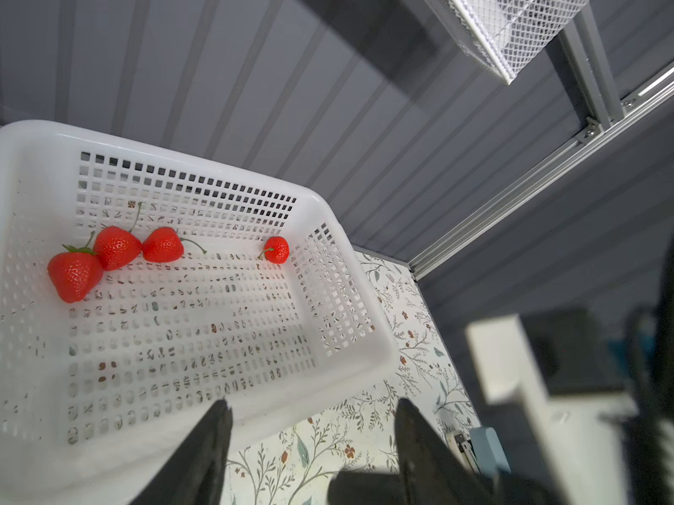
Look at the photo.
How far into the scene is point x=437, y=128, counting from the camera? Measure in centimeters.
Point x=437, y=128 sits about 48.8 centimeters away.
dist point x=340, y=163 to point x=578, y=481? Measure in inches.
approx 17.6 inches
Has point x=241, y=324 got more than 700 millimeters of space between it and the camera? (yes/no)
No
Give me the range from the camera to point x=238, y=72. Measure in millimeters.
336 millimeters.
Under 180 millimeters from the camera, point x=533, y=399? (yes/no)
Yes
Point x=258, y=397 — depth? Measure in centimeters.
Roughly 30.7 centimeters from the viewpoint.
